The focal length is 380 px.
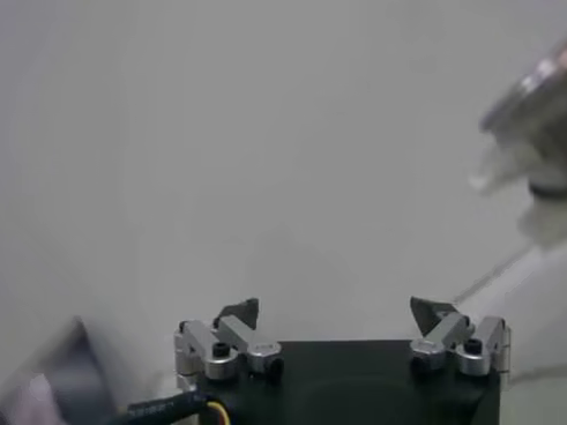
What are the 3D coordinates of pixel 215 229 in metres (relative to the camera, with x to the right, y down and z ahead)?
(-0.124, 0.031, 0.714)

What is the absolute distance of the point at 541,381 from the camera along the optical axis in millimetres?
327

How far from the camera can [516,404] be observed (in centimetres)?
32.8

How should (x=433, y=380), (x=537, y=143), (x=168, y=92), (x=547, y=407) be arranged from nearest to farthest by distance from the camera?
(x=433, y=380), (x=537, y=143), (x=547, y=407), (x=168, y=92)

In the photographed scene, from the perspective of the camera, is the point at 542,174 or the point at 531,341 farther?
the point at 531,341

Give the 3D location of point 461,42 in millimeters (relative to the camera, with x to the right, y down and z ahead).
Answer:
(275, -263, 564)

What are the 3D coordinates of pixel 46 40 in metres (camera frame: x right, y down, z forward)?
(-0.451, -0.327, 0.762)

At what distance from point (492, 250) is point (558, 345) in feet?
0.83

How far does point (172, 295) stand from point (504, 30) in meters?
0.73

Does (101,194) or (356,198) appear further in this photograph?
(101,194)

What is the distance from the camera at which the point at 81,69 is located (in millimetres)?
748

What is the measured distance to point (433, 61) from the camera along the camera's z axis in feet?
1.90

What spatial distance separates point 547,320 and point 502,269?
19.2 cm

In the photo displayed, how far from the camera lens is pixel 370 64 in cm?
60.3

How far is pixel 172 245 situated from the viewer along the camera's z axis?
741mm

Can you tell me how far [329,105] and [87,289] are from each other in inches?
23.95

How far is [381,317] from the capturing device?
2.123 ft

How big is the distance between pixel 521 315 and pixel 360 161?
328 mm

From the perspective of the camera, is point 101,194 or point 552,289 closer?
point 552,289

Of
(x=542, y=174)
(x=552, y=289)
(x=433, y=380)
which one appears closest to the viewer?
(x=433, y=380)

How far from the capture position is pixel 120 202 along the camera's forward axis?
76.1cm

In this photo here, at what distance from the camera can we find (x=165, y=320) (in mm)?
763

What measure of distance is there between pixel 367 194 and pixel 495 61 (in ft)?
0.93
